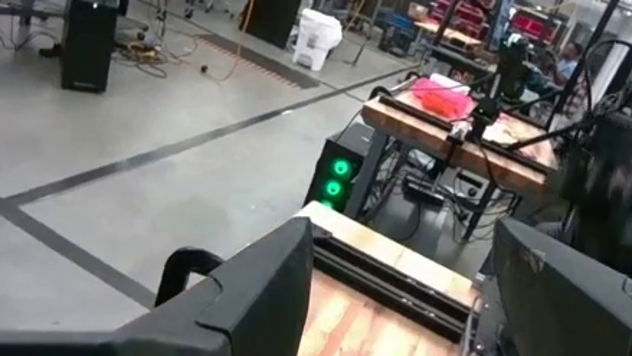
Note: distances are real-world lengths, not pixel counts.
Operator: Measure the straight-line distance from pixel (167,2) to pixel (133,248). Roughly is fine.
Robot: 4.0 m
Operator: Which sits closer to the camera, pixel (133,248) or pixel (10,33), in this frame?
Robot: pixel (133,248)
Operator: Can you tell how much farther the camera is from pixel (209,173) than from pixel (220,299)? Roughly is fine.
Robot: 2.6 m
Operator: Depth of pixel (167,2) from the viewer? Roughly is fine.
Robot: 5.2 m
Operator: If I'm looking through this camera, how far away is pixel (5,126)? Roughly is fine.
Robot: 2.5 m
